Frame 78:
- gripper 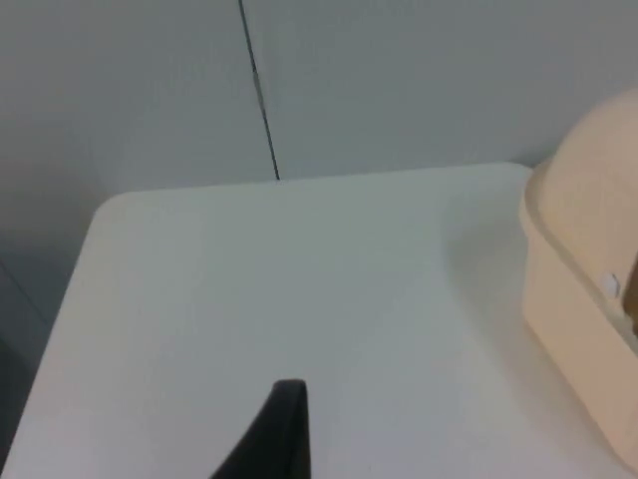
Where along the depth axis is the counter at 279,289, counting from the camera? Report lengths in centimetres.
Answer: 59.6 centimetres.
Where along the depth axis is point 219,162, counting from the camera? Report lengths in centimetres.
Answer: 70.5 centimetres.
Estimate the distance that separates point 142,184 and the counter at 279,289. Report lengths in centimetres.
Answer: 24.7 centimetres.
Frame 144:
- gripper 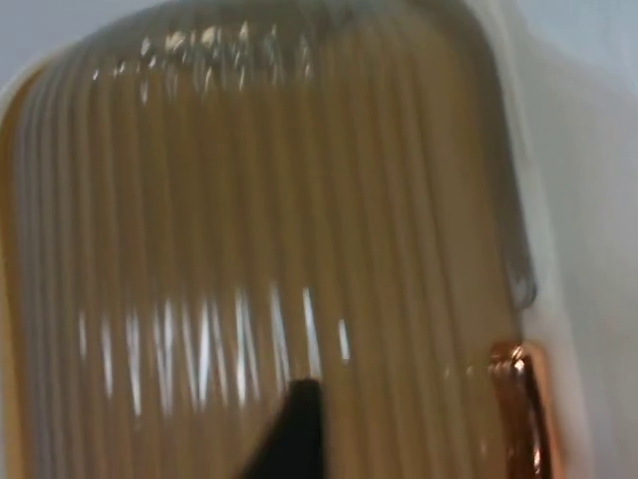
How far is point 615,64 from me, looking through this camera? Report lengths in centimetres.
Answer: 29.4 centimetres.
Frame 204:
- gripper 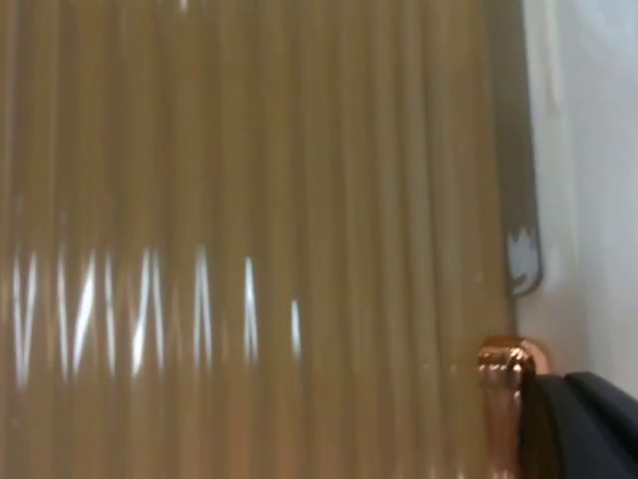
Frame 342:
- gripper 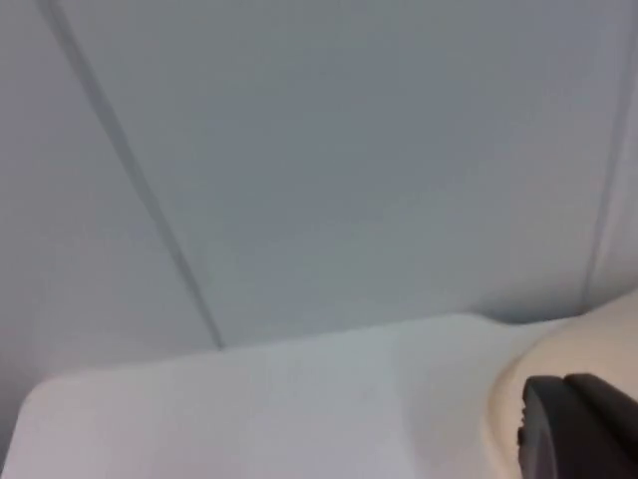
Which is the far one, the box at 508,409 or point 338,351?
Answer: Point 338,351.
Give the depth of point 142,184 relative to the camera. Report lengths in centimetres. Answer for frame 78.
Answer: 72.9 centimetres.
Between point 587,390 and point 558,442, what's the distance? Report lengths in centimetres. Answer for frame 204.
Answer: 2.0 centimetres.
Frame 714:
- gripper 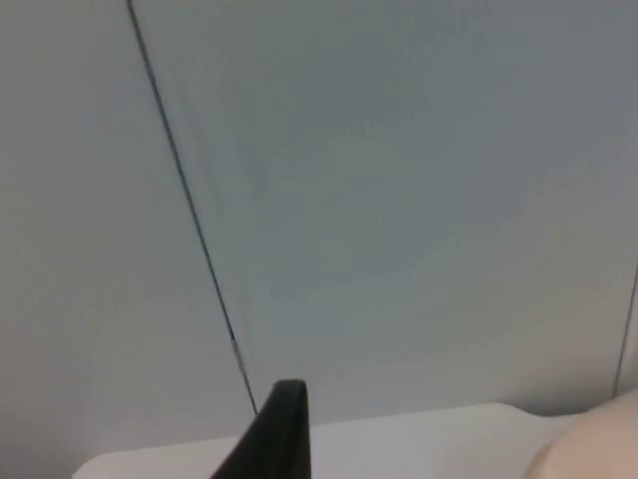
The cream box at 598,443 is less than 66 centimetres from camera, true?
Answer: Yes.
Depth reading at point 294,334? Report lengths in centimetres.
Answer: 61.3 centimetres.
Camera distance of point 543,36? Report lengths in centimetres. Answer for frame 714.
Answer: 45.9 centimetres.
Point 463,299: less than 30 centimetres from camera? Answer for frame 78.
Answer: No.
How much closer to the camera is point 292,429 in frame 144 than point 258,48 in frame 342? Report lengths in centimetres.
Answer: 33.2 centimetres.
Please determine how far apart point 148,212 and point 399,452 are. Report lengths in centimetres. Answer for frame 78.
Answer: 39.7 centimetres.
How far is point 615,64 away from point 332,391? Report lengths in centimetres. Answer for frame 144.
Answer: 23.1 centimetres.
